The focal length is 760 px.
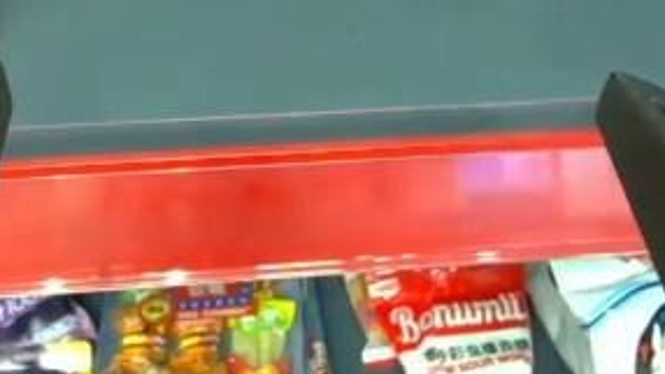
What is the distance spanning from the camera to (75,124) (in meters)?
0.205

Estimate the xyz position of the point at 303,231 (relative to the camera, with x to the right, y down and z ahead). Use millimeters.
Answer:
(-9, 13, 223)

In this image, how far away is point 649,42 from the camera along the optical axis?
256mm

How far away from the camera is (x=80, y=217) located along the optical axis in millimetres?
208

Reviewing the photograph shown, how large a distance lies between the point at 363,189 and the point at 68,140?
85 mm

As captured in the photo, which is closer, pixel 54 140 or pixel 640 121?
pixel 640 121

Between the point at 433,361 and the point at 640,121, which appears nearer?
the point at 640,121

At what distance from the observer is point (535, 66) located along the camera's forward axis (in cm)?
24.2

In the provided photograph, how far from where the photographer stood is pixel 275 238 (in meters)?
0.223

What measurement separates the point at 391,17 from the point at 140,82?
87mm

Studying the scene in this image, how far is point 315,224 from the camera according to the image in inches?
8.77

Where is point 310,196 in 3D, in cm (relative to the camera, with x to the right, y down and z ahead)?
(-0.7, 0.3, 21.7)

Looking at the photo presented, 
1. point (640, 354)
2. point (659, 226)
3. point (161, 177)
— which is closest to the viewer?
point (659, 226)

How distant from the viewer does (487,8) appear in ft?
0.858

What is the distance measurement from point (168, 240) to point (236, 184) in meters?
0.027

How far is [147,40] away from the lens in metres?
0.234

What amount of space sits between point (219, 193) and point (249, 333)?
41.2 centimetres

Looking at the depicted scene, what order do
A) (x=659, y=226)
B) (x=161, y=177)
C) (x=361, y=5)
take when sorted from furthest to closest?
(x=361, y=5) > (x=161, y=177) > (x=659, y=226)

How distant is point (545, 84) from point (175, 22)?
0.388 ft

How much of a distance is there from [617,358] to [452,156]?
1.451 feet

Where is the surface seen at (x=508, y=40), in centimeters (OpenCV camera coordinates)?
(5.6, -4.8, 25.0)

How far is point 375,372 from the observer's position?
63.9 centimetres

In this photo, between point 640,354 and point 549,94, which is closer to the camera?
point 549,94
